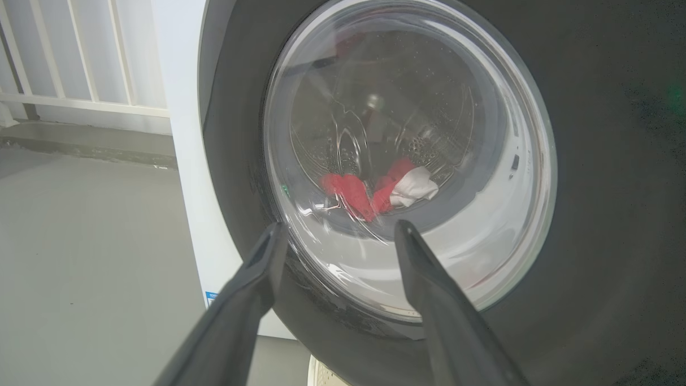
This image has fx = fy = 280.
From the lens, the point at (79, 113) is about 108.7 centimeters away.
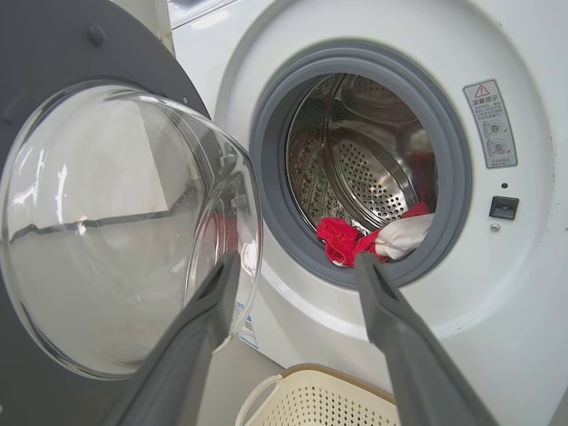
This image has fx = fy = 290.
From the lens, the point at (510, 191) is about 26.9 centimeters away.
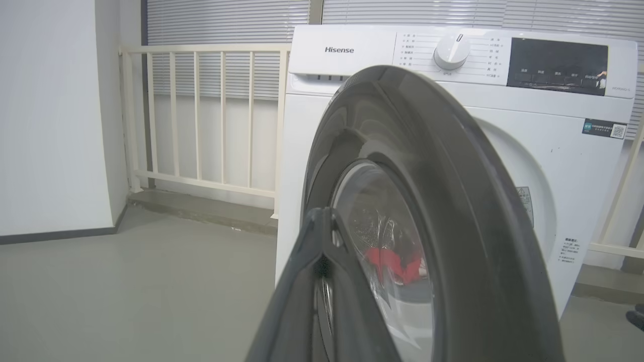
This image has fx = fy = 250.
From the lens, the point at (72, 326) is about 71.3 centimeters away.
